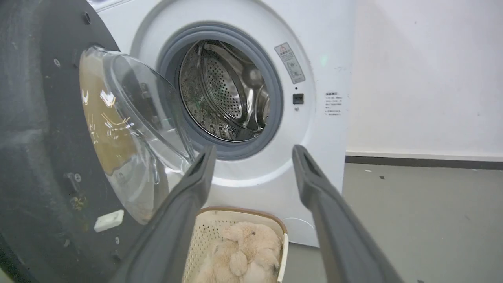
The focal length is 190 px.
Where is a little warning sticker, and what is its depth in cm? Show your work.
Location: (283, 50)
Edges: (280, 45), (300, 82)
Apparent size = √((300 − 280)² + (82 − 45)²) = 42 px
Physical size ≈ 8.2 cm
Depth = focal length × physical size ÷ apparent size = 190 × 8.2 ÷ 42 = 37.1 cm
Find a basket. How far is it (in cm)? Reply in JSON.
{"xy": [215, 218], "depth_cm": 62.3}
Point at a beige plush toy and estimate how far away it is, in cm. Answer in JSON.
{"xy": [241, 261], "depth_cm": 46.7}
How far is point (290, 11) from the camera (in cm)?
33.1
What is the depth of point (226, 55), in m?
0.803
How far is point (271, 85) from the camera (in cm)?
41.1
